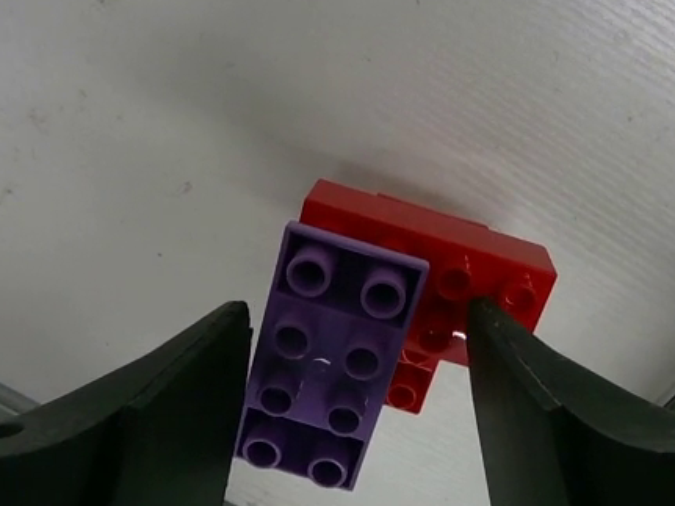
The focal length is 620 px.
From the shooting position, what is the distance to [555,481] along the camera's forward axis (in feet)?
0.241

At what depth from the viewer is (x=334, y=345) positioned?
142 mm

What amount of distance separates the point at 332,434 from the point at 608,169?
117 mm

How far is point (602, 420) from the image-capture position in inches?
2.93

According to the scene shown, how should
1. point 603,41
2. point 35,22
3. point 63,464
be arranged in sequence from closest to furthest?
1. point 63,464
2. point 603,41
3. point 35,22

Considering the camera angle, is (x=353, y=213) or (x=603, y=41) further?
(x=603, y=41)

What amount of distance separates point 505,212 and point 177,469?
0.136 meters

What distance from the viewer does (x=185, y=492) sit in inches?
4.11

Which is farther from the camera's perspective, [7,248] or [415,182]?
[7,248]

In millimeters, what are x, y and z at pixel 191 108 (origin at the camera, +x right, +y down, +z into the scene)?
(-47, -47, 203)

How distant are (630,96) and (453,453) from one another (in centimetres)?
14.5

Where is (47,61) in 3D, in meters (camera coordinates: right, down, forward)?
(-0.094, -0.062, 0.204)

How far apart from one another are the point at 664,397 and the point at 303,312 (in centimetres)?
15.2

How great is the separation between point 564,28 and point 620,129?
0.117 ft

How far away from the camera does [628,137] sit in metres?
0.185

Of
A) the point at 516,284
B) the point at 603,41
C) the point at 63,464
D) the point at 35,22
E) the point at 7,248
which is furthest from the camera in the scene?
the point at 7,248

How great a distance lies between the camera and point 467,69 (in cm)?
18.5

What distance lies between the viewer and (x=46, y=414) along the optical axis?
0.285 feet

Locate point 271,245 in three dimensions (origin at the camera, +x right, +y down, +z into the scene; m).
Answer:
(-0.022, -0.003, 0.217)

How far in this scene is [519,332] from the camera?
0.115 m

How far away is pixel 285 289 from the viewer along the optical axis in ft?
0.461

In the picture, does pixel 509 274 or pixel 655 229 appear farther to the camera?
pixel 655 229

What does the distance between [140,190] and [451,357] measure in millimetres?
122
